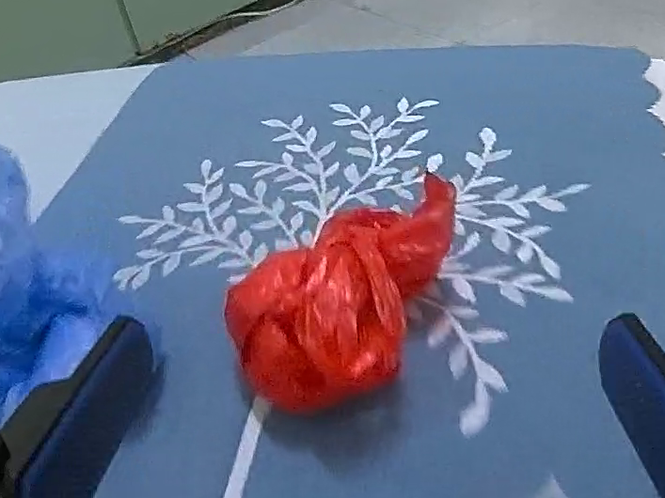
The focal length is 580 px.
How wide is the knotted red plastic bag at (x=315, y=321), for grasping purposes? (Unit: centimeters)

Around 7 centimeters across.

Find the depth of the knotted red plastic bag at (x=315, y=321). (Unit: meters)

Roughly 0.15 meters from the viewpoint.

